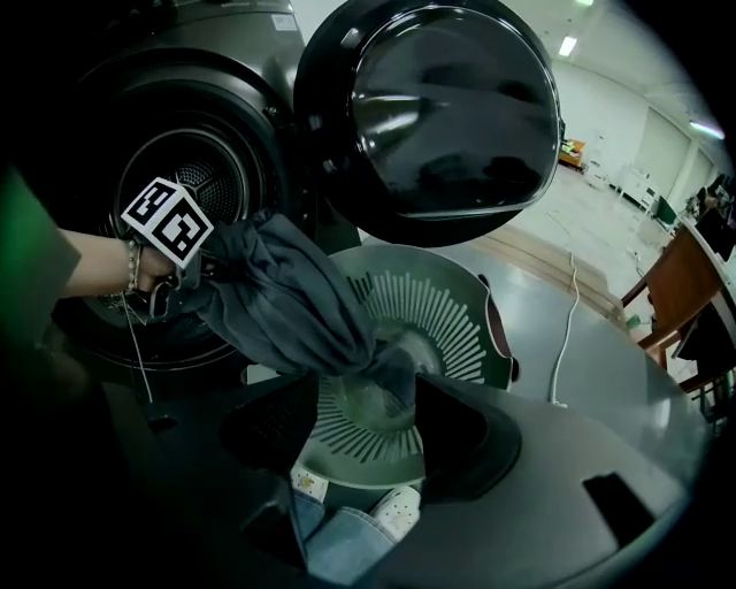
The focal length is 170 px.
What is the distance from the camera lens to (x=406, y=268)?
0.315 meters

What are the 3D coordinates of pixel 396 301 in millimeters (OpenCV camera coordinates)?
(70, 27, 409)

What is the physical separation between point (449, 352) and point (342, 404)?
0.287 metres

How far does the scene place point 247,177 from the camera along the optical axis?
48.3 centimetres

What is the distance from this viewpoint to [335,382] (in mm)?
417

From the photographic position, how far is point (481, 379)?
0.199m

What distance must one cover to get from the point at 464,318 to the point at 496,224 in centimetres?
23.6

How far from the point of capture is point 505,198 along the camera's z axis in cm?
22.8

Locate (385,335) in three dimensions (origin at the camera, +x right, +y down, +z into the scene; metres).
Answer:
(0.056, 0.131, 0.494)

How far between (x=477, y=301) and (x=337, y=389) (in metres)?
0.383

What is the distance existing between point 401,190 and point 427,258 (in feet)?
0.376

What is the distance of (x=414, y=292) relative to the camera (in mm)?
354

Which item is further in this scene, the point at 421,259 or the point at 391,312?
the point at 391,312

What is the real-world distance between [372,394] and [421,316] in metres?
0.238

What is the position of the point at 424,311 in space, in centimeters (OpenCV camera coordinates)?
(13.2, 4.7, 37.8)

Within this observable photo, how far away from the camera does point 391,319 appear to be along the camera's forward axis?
48.0 centimetres

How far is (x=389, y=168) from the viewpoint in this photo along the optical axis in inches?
7.59

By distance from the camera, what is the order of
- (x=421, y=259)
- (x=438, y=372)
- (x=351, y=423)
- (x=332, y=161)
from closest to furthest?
(x=332, y=161) → (x=421, y=259) → (x=351, y=423) → (x=438, y=372)

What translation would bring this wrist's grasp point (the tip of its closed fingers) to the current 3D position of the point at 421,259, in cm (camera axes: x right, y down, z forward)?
(10.0, -10.6, 17.6)

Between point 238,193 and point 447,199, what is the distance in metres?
0.692

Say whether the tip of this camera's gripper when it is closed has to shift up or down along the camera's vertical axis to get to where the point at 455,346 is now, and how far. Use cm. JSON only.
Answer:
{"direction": "down", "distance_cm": 6.0}

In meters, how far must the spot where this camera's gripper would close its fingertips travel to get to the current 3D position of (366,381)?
0.378

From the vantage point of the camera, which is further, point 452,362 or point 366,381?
point 366,381

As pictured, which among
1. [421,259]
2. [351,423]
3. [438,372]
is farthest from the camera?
[438,372]

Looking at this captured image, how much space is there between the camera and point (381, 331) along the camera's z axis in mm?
499

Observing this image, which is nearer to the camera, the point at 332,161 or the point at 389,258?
the point at 332,161

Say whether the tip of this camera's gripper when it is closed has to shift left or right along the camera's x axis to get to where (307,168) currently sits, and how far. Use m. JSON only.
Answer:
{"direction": "left", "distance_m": 0.085}
